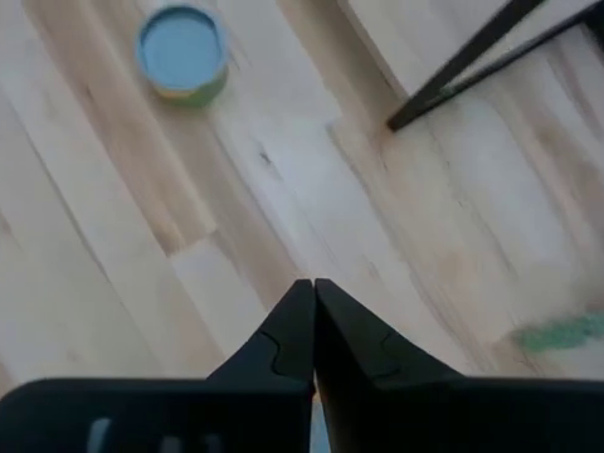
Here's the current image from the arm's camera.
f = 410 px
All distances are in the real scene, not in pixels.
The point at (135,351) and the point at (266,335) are 25.7 cm apart.
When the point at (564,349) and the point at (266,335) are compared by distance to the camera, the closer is the point at (266,335).
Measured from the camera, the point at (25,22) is 30.1 cm away.
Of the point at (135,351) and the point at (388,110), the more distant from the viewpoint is the point at (388,110).
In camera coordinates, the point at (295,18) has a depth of 33.2 cm.
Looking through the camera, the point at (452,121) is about 34.3 cm away.
